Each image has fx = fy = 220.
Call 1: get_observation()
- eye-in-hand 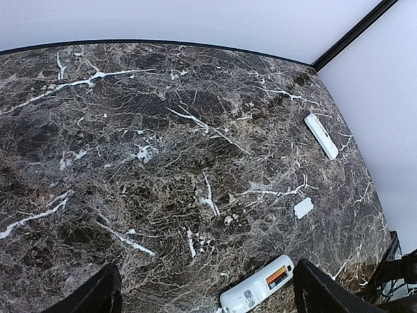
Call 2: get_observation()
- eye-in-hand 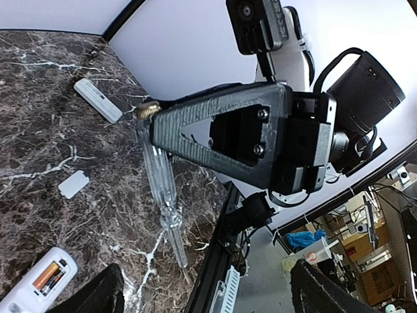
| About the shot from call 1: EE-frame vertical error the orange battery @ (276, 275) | 20.2 cm down. |
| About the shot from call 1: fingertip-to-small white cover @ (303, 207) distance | 37.3 cm. |
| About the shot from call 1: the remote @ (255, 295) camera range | 27.1 cm. |
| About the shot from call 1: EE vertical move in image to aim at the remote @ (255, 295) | Down. |
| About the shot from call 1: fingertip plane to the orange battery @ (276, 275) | 13.9 cm. |
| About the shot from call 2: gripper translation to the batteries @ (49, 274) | 18.6 cm left / 12.1 cm down / 5.9 cm forward. |
